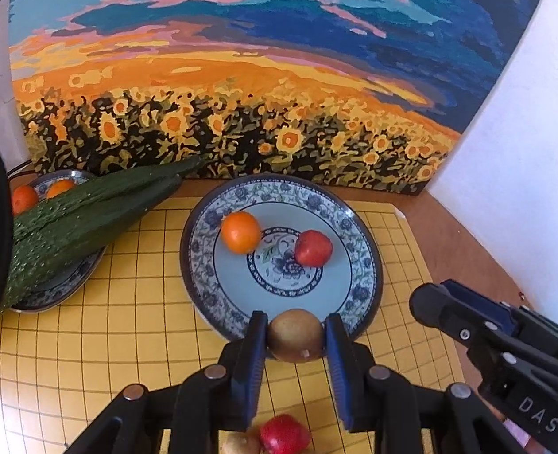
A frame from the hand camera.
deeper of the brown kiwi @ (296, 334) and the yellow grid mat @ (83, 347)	yellow grid mat
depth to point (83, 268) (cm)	18
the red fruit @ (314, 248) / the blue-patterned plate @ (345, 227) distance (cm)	6
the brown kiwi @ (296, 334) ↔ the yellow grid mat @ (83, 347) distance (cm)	17
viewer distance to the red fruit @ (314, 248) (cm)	22
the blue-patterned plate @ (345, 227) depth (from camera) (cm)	27
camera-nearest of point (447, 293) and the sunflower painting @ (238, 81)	point (447, 293)
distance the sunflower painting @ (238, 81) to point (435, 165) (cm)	27
